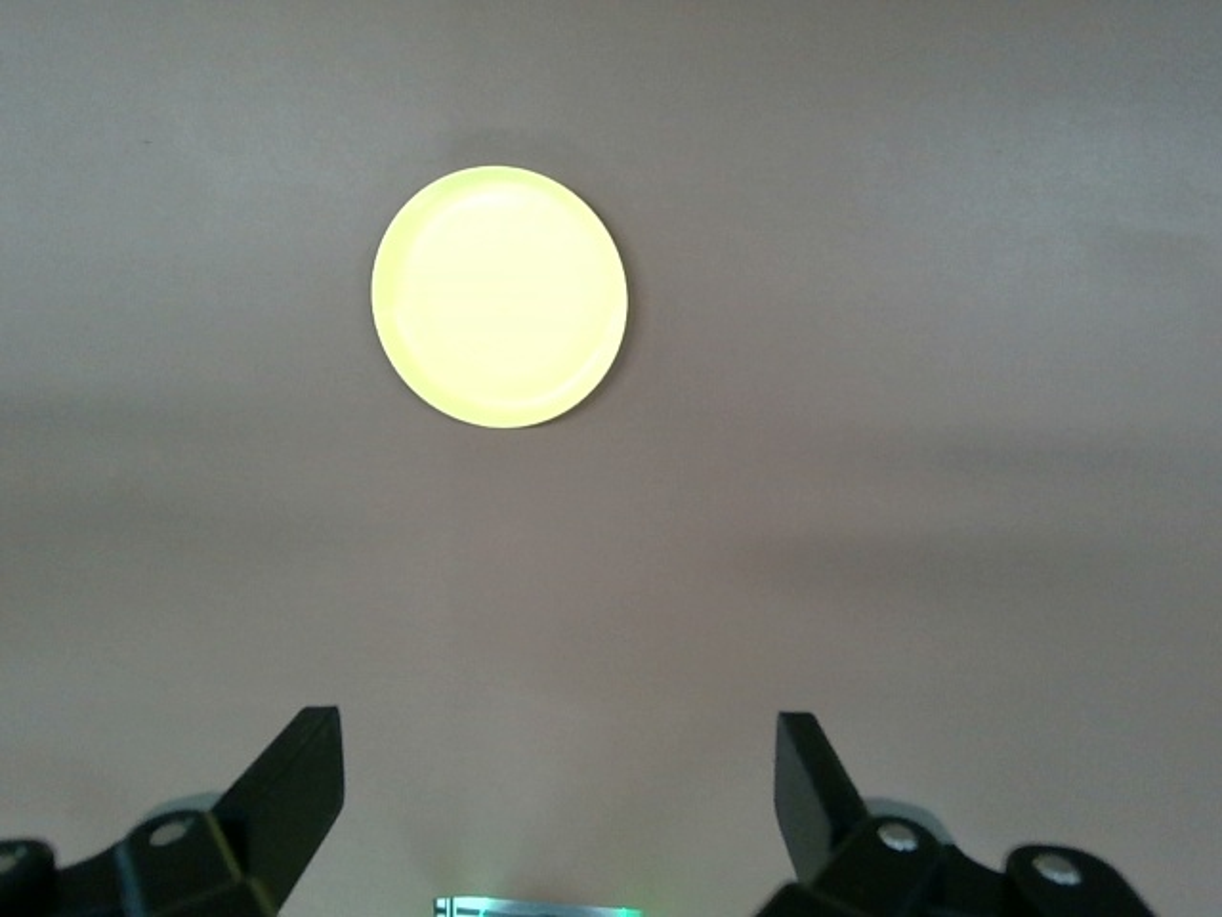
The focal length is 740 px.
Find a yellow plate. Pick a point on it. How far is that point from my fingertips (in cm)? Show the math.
Where the fingertips would meet: at (567, 730), depth ≈ 16.4 cm
Yellow plate: at (499, 272), depth ≈ 53.9 cm
Forward = object depth - fingertip depth = 53.9 - 16.4 = 37.5 cm
Right of the fingertips ≈ -7.4 cm
Down from the fingertips ≈ -19.8 cm
Total distance = √(forward² + right² + down²) = √(37.5² + (-7.4)² + (-19.8)²) = 43.0 cm
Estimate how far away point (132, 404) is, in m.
0.577
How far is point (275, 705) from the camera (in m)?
0.638
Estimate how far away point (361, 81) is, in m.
0.515
